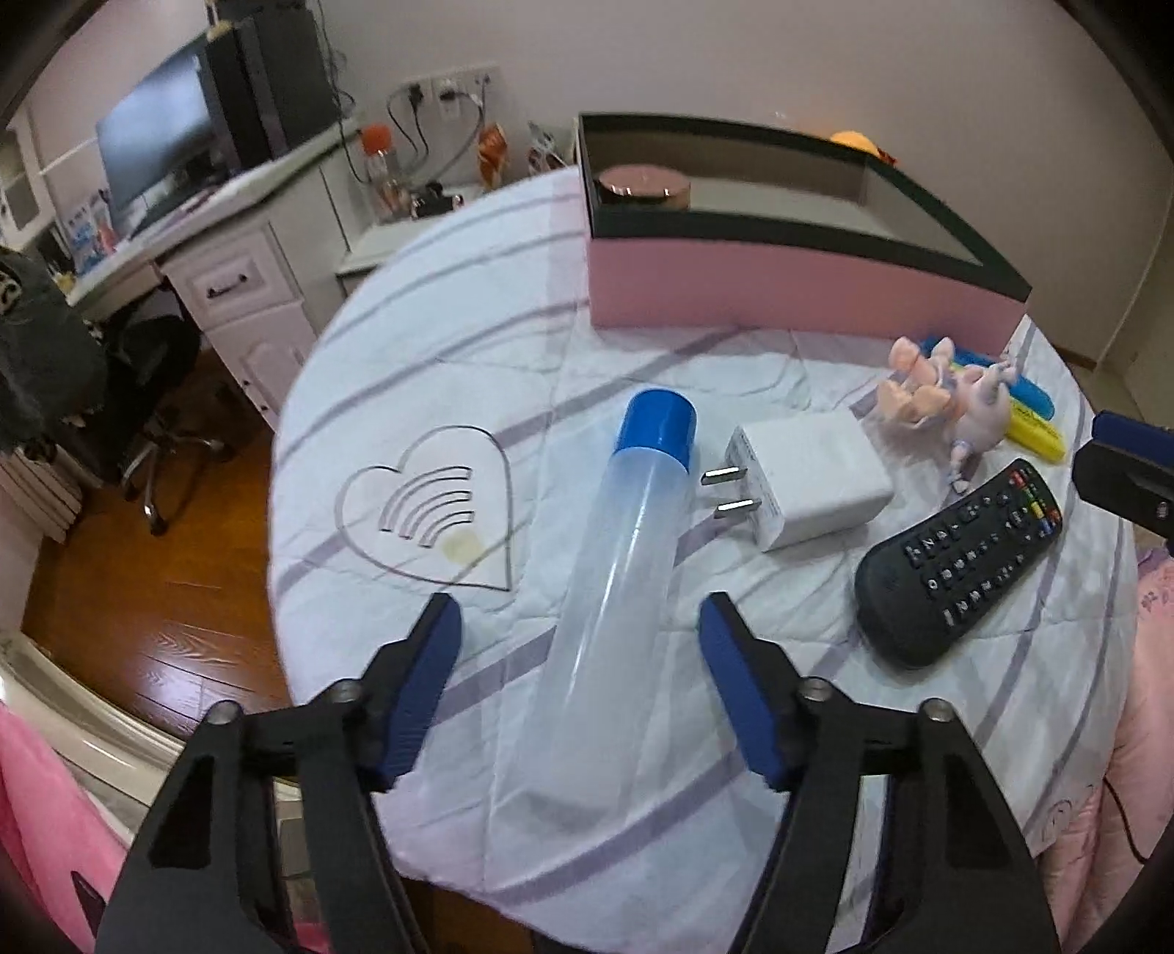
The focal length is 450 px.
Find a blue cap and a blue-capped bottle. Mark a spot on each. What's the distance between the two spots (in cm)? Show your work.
Blue cap: pixel (662, 422), depth ≈ 13.6 cm
Blue-capped bottle: pixel (577, 753), depth ≈ 10.1 cm
Difference across the image ≈ 9.2 cm
Depth difference = 13.6 − 10.1 = 3.5 cm
Distance = √(difference across the image² + depth difference²) = √(9.2² + 3.5²) = 9.8 cm
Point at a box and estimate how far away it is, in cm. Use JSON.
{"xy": [797, 233], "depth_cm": 15.6}
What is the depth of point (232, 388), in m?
1.25
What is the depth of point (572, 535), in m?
0.14
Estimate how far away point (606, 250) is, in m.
0.17
